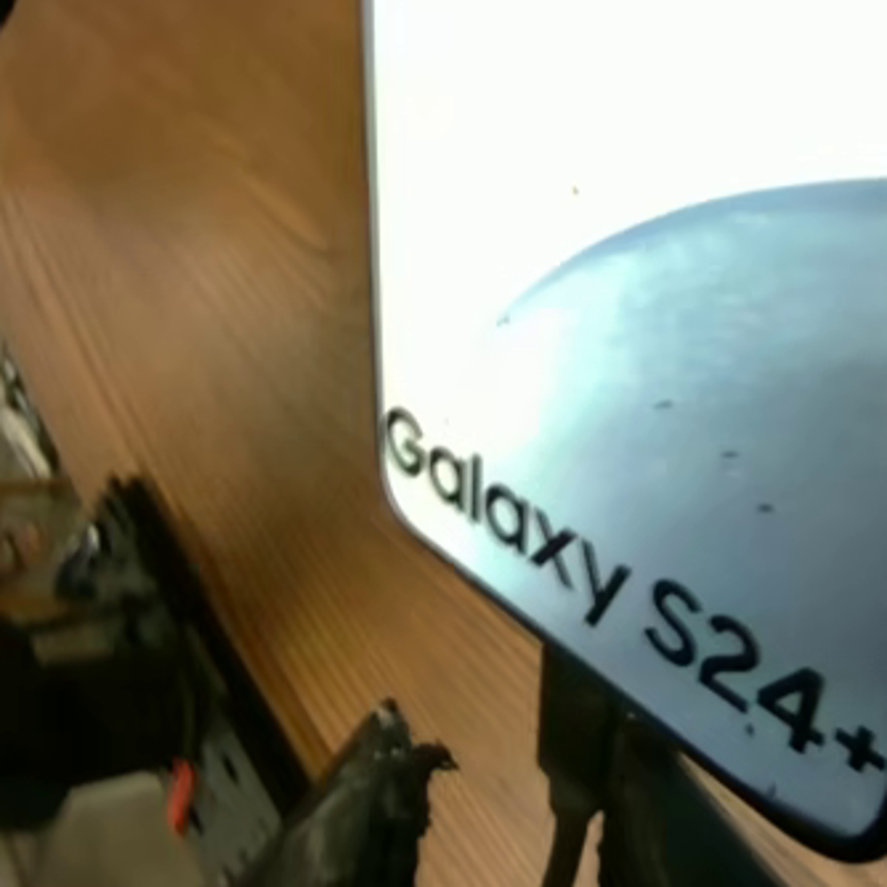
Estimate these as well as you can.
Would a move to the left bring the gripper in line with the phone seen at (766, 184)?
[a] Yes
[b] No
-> b
